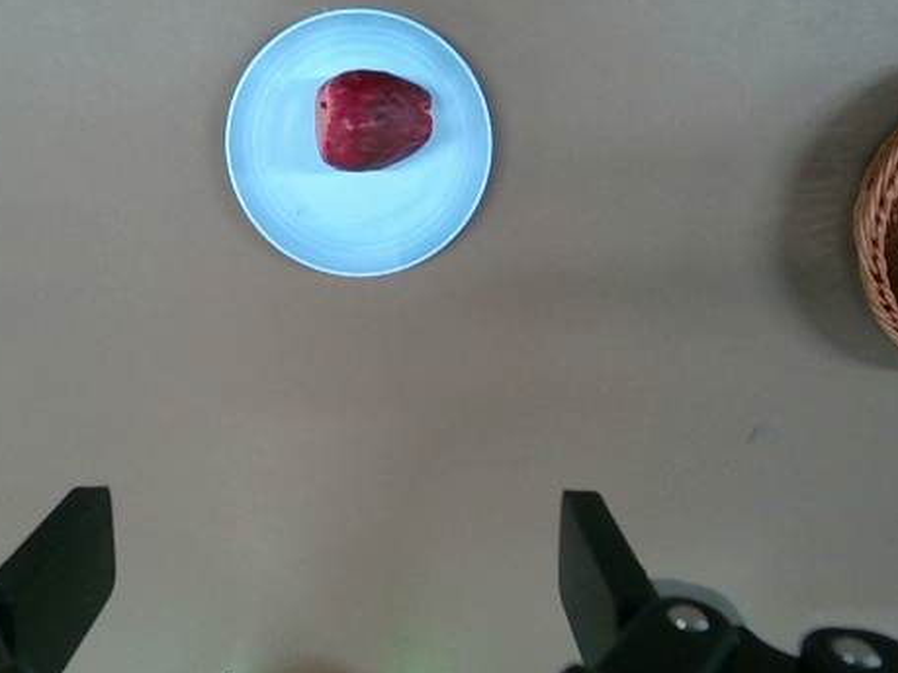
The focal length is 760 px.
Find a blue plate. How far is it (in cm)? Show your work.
Pixel: (380, 222)
Edges: (264, 48), (452, 236)
Size in pixels = √((452 − 264)² + (236 − 48)²) = 266 px
True size ≈ 19.9 cm
Depth = focal length × true size ÷ size in pixels = 760 × 19.9 ÷ 266 = 56.9 cm
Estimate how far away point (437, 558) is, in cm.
66.9
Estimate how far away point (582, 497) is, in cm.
14.5
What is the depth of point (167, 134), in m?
0.591
